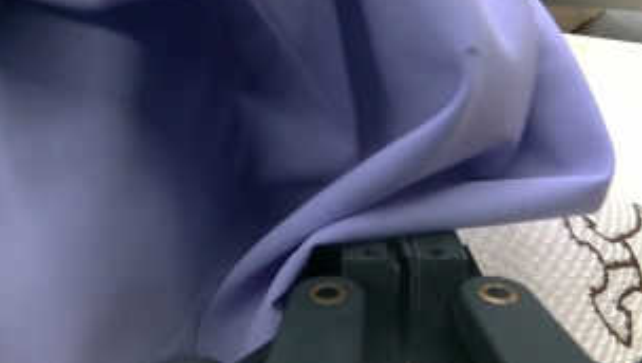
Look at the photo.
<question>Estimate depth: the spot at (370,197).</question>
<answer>around 87 millimetres</answer>
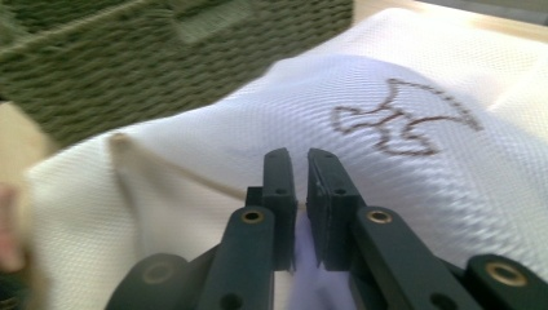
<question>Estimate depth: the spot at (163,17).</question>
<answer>around 252 millimetres</answer>
